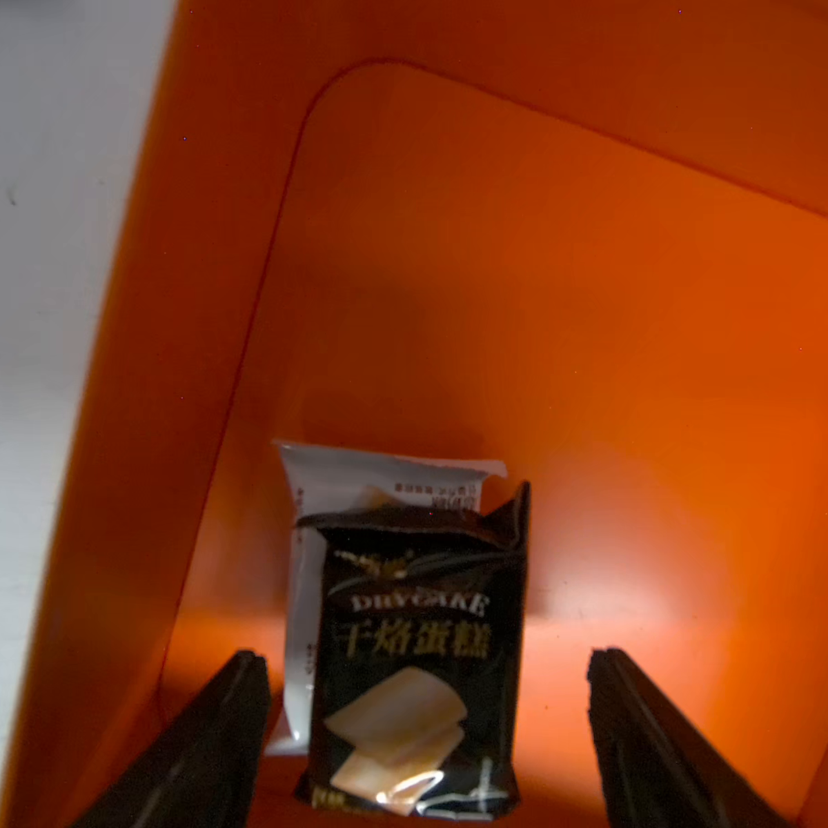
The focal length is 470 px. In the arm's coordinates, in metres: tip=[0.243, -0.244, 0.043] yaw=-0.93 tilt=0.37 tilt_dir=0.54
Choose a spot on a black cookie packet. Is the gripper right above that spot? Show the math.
Black cookie packet: pixel (414, 667)
Where the gripper would land: (432, 668)
Gap right in the image ≈ -0.004 m
Gap up in the image ≈ 0.001 m
Image right, in the arm's axes = (cos(yaw), sin(yaw)) = (cos(-0.93), sin(-0.93)) = (0.598, -0.802)
Image up, in the arm's axes = (-sin(yaw), cos(yaw)) = (0.802, 0.598)
Move = gap right × image right + gap up × image up = -0.004 × (0.598, -0.802) + 0.001 × (0.802, 0.598) = (-0.002, 0.004) m
Goal = tip + move = (0.243, -0.244) + (-0.002, 0.004) = (0.241, -0.240) m
Distance to move = √((-0.002)² + 0.004²) = 0.004 m
Lined up (within 0.02 m)? 0.004 < 0.02, so yes
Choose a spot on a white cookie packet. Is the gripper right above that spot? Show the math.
White cookie packet: pixel (327, 488)
Where the gripper would land: (432, 668)
Gap right in the image ≈ -0.023 m
Gap up in the image ≈ 0.032 m
Image right, in the arm's axes = (cos(yaw), sin(yaw)) = (cos(-0.93), sin(-0.93)) = (0.598, -0.802)
Image up, in the arm's axes = (-sin(yaw), cos(yaw)) = (0.802, 0.598)
Move = gap right × image right + gap up × image up = -0.023 × (0.598, -0.802) + 0.032 × (0.802, 0.598) = (0.012, 0.038) m
Goal = tip + move = (0.243, -0.244) + (0.012, 0.038) = (0.255, -0.206) m
Distance to move = √(0.012² + 0.038²) = 0.040 m
Lined up (within 0.02 m)? 0.040 ≥ 0.02, so no
